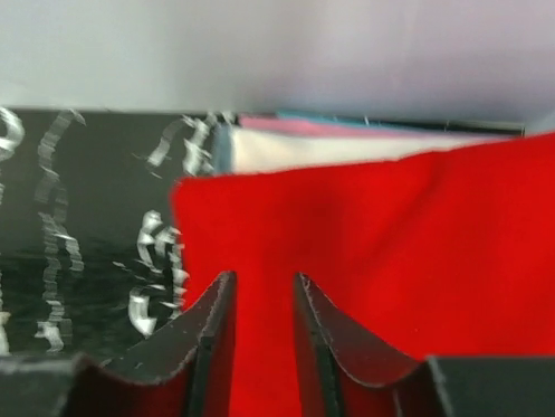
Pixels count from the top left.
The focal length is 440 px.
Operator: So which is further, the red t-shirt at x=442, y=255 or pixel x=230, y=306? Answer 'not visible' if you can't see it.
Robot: The red t-shirt at x=442, y=255
